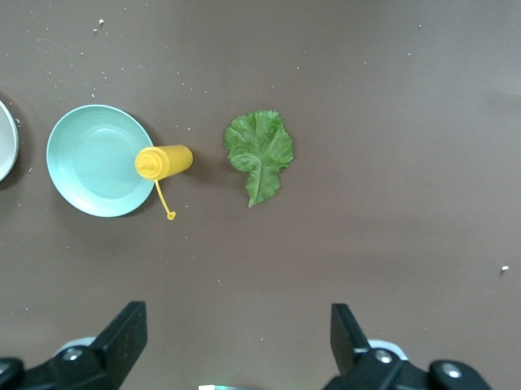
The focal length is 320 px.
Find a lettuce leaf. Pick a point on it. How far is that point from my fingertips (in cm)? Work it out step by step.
Where the fingertips would meet: pixel (241, 310), depth ≈ 16.4 cm
Lettuce leaf: pixel (257, 142), depth ≈ 55.1 cm
Ahead = object depth - fingertip depth = 55.1 - 16.4 = 38.7 cm
Right of the fingertips ≈ 0.2 cm
Down from the fingertips ≈ -15.4 cm
Distance = √(ahead² + right² + down²) = √(38.7² + 0.2² + (-15.4)²) = 41.7 cm
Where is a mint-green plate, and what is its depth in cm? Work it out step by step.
Position in the image: (94, 144)
Opposite edges: (97, 104), (102, 216)
Apparent size = √((102 - 97)² + (216 - 104)²) = 112 px
Physical size ≈ 19.8 cm
Depth = focal length × physical size / apparent size = 320 × 19.8 / 112 = 56.6 cm
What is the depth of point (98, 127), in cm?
55.7
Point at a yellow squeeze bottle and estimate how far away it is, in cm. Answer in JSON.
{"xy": [158, 162], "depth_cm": 41.8}
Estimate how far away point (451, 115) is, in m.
0.536
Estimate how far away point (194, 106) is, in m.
0.550
